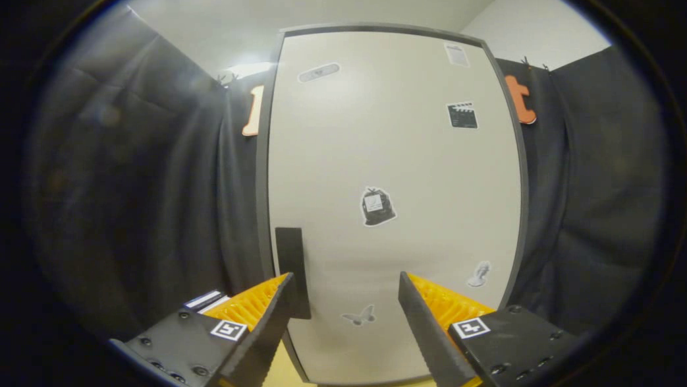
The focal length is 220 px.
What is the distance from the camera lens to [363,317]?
0.246 m

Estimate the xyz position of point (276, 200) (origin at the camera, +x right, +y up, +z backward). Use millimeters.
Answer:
(-81, -9, -254)

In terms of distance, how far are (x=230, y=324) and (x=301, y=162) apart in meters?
0.212

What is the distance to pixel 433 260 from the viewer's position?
9.36 inches

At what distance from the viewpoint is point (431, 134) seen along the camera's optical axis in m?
0.237

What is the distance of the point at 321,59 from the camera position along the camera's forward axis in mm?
248

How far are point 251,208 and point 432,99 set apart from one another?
783 millimetres

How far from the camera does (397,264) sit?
0.242m

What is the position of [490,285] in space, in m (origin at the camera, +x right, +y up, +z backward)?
(0.208, -0.154, -0.230)

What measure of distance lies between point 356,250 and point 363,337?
16.5 centimetres

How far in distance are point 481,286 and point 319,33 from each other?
499 millimetres

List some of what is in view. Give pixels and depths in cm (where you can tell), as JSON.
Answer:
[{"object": "shut cabinet door", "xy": [387, 162], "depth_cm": 24.3}, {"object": "dark handle", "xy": [294, 266]}]

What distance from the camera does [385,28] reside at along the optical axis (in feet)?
0.778

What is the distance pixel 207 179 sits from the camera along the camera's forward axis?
788 mm

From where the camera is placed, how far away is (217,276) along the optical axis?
745 mm
